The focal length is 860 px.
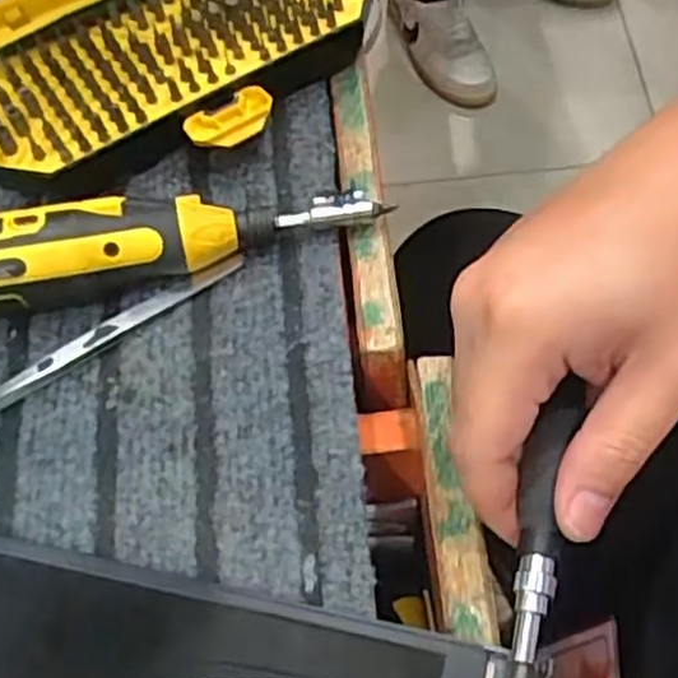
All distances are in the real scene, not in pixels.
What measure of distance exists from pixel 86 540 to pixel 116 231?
0.114 m

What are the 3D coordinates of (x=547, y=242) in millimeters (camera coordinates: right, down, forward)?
(66, -31, 270)

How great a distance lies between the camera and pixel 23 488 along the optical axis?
0.320 meters

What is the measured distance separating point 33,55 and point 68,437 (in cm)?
17.3

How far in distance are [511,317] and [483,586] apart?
0.322 feet

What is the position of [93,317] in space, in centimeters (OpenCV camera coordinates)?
(-9.6, -0.8, 34.8)

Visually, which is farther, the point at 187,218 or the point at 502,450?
the point at 187,218

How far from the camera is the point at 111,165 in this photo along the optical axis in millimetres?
375

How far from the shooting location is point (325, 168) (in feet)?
1.238

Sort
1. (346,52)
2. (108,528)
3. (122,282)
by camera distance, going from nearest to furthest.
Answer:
(108,528) → (122,282) → (346,52)

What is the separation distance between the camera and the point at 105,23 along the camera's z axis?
394 millimetres

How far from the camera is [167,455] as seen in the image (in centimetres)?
32.1

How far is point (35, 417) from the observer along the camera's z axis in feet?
1.090

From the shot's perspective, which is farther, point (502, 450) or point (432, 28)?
point (432, 28)

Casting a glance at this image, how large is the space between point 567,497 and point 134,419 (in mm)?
161

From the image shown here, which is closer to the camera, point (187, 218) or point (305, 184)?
point (187, 218)

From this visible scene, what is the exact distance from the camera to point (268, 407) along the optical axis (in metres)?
0.327

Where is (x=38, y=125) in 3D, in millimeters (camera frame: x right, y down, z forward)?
(-123, -88, 368)

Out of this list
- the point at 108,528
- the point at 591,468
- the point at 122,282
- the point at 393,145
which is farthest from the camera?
the point at 393,145

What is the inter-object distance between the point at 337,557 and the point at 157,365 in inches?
4.05

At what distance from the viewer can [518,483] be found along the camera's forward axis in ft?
0.938

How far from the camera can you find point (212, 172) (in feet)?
1.243
